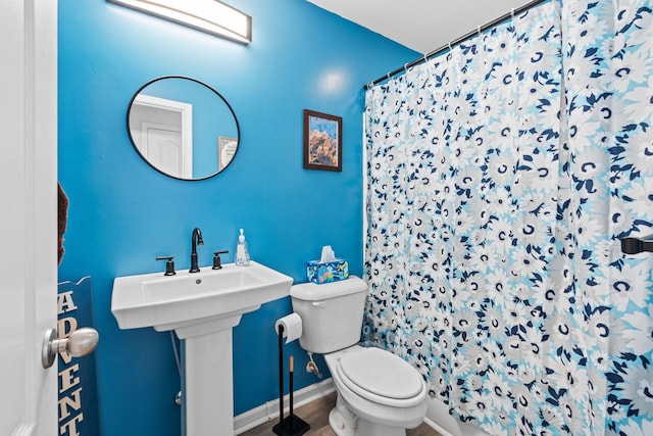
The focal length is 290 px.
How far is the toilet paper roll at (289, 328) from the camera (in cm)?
151.4
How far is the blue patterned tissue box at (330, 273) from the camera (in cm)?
178.7
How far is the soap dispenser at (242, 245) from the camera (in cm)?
152.8
